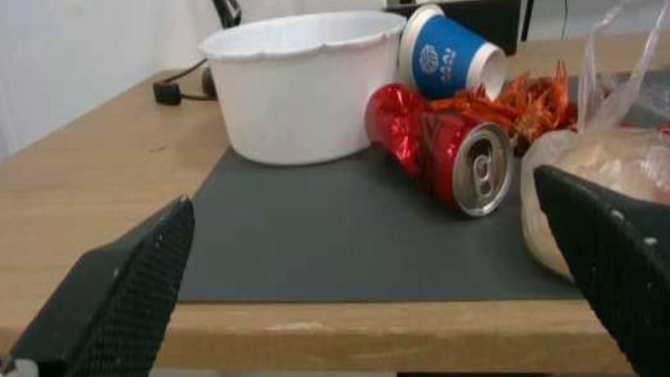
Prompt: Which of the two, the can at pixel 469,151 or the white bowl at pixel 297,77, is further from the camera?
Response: white bowl

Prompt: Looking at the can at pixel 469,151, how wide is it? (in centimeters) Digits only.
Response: 6.4

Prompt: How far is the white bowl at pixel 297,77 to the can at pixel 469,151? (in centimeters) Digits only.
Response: 15.6

